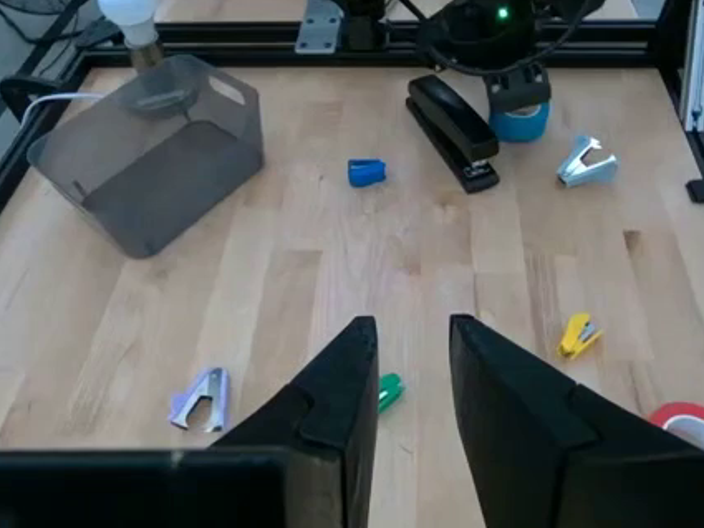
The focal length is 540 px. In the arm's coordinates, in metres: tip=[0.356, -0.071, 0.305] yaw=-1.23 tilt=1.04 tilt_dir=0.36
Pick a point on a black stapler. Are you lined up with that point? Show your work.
Black stapler: pixel (453, 126)
Going straight down, the gripper lands: below the image
Gap right in the image ~ 0.072 m
Gap up in the image ~ 0.368 m
Image right, in the arm's axes = (cos(yaw), sin(yaw)) = (cos(-1.23), sin(-1.23)) = (0.334, -0.942)
Image up, in the arm's axes = (-sin(yaw), cos(yaw)) = (0.942, 0.334)
Move = gap right * image right + gap up * image up = 0.072 * (0.334, -0.942) + 0.368 * (0.942, 0.334) = (0.371, 0.055) m
New position = tip + move = (0.356, -0.071) + (0.371, 0.055) = (0.727, -0.016) m
Length of the move = sqrt(0.371**2 + 0.055**2) = 0.375 m
Lined up (within 0.02 m)? 0.375 >= 0.02, so no
